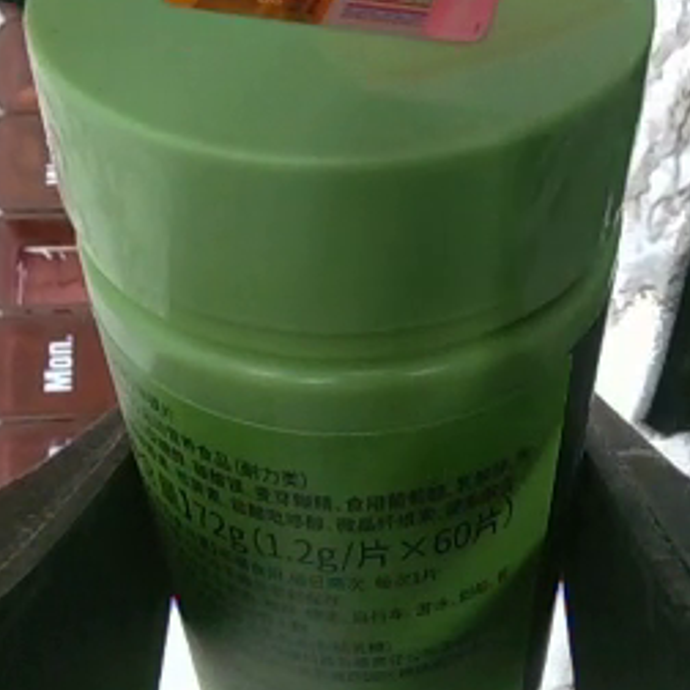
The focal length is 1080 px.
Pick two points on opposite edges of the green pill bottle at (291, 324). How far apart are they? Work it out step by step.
Actual size ≈ 4.5 cm
Edges: (91, 291), (593, 376)
Apparent size = √((593 - 91)² + (376 - 291)²) = 509 px
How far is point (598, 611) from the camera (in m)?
0.112
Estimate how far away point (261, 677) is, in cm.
11.4
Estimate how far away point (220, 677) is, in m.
0.121
